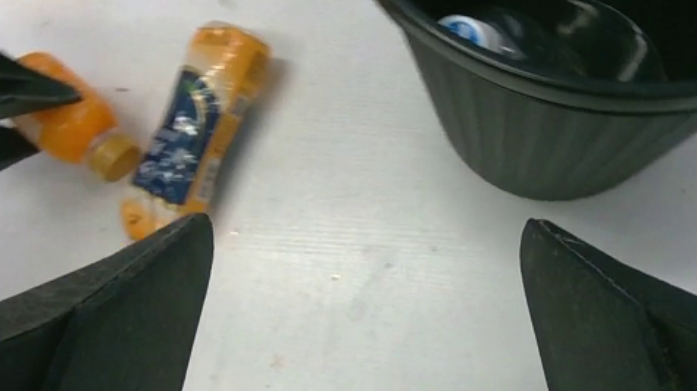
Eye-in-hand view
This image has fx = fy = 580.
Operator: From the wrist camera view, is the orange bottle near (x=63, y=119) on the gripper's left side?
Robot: yes
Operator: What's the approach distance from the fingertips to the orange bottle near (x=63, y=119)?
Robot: 9.0 in
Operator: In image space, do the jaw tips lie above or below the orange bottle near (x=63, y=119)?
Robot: below
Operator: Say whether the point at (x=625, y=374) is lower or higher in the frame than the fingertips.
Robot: lower
